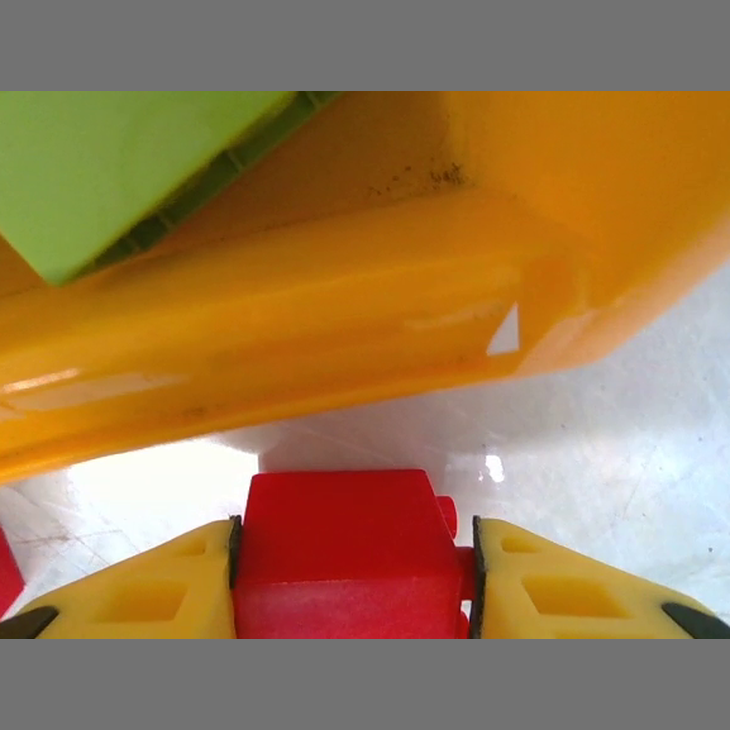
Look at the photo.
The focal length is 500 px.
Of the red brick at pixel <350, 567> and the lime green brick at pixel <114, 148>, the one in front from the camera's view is the lime green brick.
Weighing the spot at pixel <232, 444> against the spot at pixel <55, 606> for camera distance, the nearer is the spot at pixel <55, 606>.
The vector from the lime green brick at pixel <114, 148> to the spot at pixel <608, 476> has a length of 11.5cm.
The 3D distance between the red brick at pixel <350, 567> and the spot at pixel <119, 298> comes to 5.2cm.
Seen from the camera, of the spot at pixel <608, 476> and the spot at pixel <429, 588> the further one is the spot at pixel <608, 476>.
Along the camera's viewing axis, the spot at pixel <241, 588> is 6.6cm out.
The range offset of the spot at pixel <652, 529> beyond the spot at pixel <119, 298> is 5.5cm.
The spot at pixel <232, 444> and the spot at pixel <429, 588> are 5.3cm apart.
